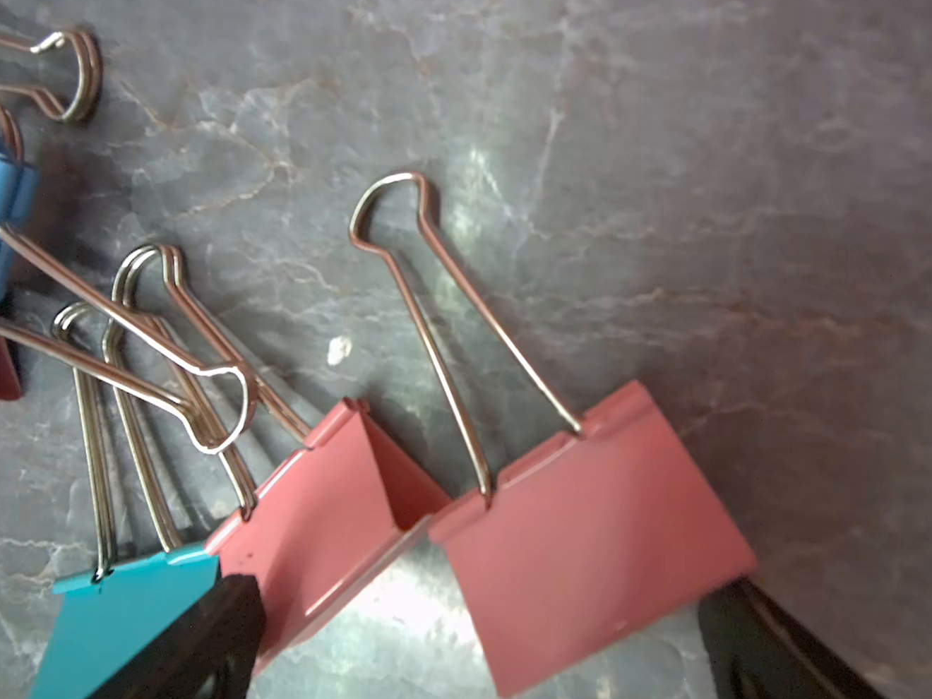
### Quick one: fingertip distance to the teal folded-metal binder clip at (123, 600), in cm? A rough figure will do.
around 9 cm

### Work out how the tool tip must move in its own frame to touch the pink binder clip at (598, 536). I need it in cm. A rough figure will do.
2 cm to the right, 2 cm up and 0 cm forward

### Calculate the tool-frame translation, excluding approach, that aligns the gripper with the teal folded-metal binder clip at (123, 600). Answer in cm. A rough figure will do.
9 cm to the left and 2 cm down

